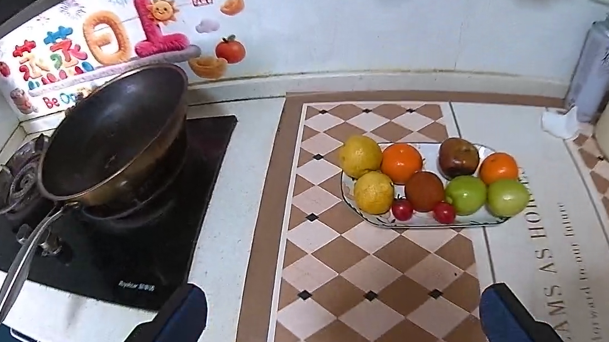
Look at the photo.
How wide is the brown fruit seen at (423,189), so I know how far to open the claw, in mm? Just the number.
53

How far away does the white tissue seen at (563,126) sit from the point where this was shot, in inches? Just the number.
22.5

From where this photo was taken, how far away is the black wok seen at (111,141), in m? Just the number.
0.537

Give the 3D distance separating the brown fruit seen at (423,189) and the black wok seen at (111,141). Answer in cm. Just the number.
56.1

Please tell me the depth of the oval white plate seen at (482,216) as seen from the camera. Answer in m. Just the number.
0.459

